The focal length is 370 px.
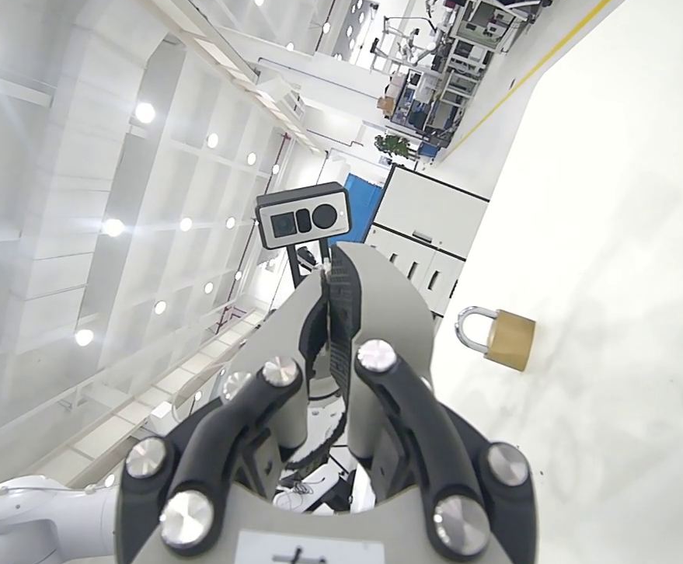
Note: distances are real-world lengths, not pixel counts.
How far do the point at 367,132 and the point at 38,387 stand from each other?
19.916 feet

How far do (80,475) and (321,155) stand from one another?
6107 mm

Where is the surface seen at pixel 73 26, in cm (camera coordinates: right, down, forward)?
(-221.6, -213.4, 268.6)

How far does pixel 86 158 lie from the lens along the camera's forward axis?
10.413 ft

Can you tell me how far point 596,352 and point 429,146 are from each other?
6.492 metres

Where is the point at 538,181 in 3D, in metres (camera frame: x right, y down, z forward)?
(0.223, -0.113, 0.422)

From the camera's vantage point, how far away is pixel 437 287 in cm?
217.4

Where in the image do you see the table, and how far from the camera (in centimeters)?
[649,189], 23.6 centimeters

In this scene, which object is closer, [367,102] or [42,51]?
[42,51]

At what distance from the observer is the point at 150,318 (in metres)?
4.982

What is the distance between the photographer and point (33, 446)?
12.432 feet

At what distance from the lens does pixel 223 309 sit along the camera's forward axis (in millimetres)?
6713

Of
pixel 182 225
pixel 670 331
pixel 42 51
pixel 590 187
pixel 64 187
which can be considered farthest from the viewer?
pixel 182 225

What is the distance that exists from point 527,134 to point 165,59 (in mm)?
4504

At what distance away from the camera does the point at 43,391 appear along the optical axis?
371.0cm

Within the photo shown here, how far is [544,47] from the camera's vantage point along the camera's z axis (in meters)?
3.415

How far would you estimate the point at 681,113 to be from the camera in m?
0.225

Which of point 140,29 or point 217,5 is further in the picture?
point 217,5
